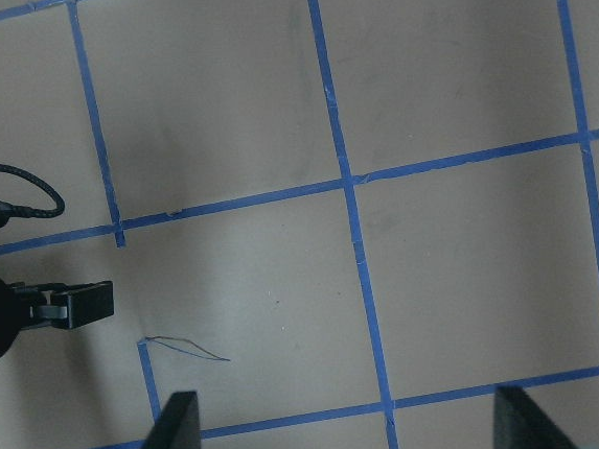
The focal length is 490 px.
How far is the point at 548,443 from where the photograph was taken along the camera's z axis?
0.365 ft

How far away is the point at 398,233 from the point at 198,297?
0.221m

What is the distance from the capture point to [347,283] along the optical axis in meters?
0.505

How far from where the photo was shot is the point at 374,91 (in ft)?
1.598

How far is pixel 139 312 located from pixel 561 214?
44.9 centimetres

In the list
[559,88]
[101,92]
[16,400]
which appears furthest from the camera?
[16,400]

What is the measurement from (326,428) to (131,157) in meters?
0.354

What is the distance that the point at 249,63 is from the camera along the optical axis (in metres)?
0.493

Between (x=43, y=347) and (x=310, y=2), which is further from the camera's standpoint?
(x=43, y=347)

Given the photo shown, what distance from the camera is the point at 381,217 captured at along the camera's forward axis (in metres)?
0.497

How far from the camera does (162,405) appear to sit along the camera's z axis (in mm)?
530

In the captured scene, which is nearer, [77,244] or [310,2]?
[310,2]

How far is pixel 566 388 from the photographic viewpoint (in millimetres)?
499

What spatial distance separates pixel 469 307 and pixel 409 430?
0.147m

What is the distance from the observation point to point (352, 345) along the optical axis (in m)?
0.511

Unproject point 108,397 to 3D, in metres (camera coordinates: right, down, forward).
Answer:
(-0.209, 0.189, 0.534)

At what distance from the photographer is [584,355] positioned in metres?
0.495

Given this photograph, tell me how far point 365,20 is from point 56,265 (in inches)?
16.17

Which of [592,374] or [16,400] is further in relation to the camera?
[16,400]

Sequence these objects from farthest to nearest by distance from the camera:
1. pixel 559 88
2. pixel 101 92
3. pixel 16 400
1. pixel 16 400
2. pixel 101 92
3. pixel 559 88

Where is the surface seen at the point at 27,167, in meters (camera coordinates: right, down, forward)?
(-0.287, -0.060, 0.518)

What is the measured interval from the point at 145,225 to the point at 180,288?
0.251 ft

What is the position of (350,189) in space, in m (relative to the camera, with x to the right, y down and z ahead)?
(0.052, -0.036, 0.497)
